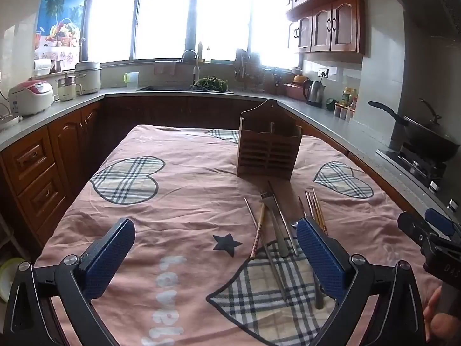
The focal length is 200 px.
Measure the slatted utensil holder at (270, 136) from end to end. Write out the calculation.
Physical span: about 19.0 cm
Edges: (267, 175), (273, 99)
Apparent span = sqrt((273 - 267)^2 + (175 - 99)^2) = 76 px
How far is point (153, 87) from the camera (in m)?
1.762
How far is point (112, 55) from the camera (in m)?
1.857
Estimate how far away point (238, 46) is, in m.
1.917
